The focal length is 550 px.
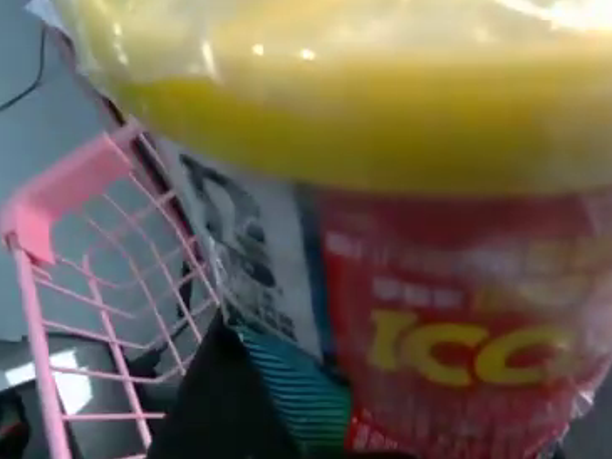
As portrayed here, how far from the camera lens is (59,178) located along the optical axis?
0.397m

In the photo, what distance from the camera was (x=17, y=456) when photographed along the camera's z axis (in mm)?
764

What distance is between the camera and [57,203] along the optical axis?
0.402 m

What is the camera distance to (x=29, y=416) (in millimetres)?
774

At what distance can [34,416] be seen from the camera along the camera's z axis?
0.767 m
